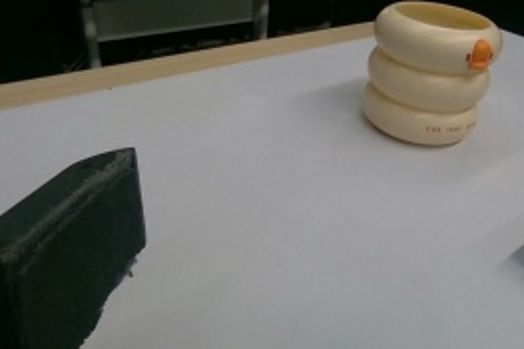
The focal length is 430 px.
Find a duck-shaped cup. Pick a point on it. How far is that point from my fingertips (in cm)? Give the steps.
Where the fingertips would meet: at (354, 160), depth ≈ 11.2 cm
Duck-shaped cup: at (439, 40), depth ≈ 31.3 cm
Ahead = object depth - fingertip depth = 31.3 - 11.2 = 20.1 cm
Right of the fingertips ≈ 8.1 cm
Down from the fingertips ≈ -7.5 cm
Distance = √(ahead² + right² + down²) = √(20.1² + 8.1² + (-7.5)²) = 22.9 cm
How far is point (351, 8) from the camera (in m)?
1.67
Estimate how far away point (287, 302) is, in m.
0.22
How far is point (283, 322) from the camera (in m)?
0.21
